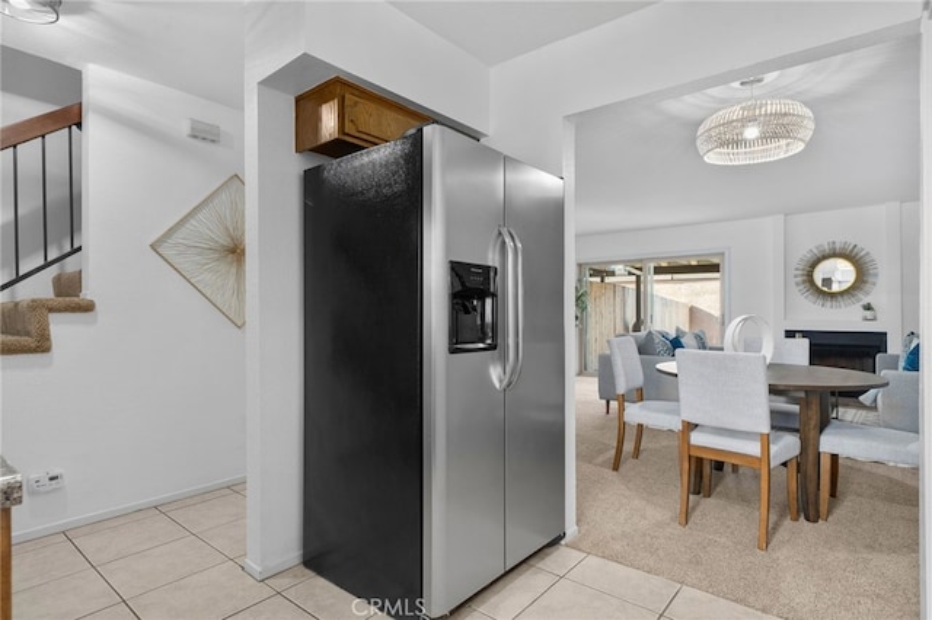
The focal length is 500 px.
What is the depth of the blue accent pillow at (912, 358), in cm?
419.3
